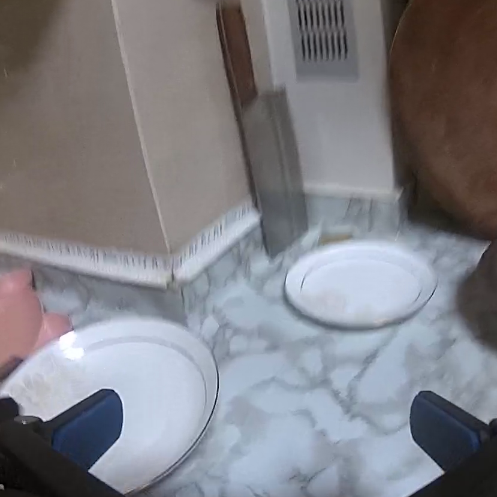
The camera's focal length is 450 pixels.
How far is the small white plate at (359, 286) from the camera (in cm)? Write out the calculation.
Actual span ≈ 15.6 cm
Edge pixels: (284, 287), (436, 281)
Apparent span = sqrt((436 - 284)^2 + (287 - 281)^2) = 152 px
Distance from the camera = focal length * actual span / apparent span = 450 * 15.6 / 152 = 46.2 cm
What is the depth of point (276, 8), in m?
0.45
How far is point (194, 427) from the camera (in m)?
0.29
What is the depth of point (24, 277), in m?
0.53
